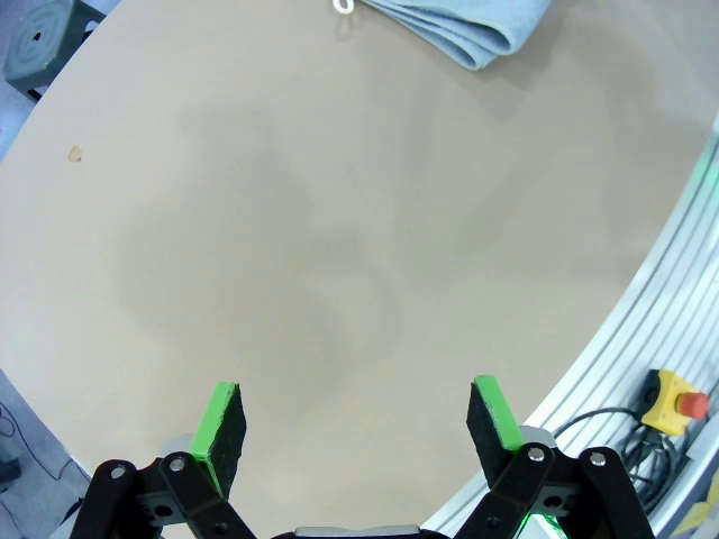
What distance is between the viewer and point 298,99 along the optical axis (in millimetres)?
324

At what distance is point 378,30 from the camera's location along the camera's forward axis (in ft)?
1.057

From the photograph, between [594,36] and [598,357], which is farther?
[598,357]

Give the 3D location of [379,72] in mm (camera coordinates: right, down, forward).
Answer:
(18, -177, 324)

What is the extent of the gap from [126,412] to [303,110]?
323 mm

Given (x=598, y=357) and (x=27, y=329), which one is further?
(x=598, y=357)

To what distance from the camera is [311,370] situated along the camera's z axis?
33.3cm

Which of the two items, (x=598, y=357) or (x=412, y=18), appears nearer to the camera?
(x=412, y=18)

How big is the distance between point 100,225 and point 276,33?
0.787ft

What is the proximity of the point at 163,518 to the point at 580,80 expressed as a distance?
44.4 centimetres

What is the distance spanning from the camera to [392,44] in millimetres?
323

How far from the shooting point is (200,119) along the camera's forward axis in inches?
12.72

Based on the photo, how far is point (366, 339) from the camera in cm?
33.2

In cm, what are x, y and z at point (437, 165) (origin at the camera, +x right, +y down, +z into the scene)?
(6.6, -9.3, 32.8)

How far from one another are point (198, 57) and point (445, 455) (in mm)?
429

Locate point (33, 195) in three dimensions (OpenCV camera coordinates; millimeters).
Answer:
(-338, -84, 322)

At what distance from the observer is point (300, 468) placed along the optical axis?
1.102 ft

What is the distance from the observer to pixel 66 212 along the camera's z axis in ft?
1.062

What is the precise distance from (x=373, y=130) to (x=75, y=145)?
0.960 ft

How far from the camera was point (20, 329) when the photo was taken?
0.327 meters

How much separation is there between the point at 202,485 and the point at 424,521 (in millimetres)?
332
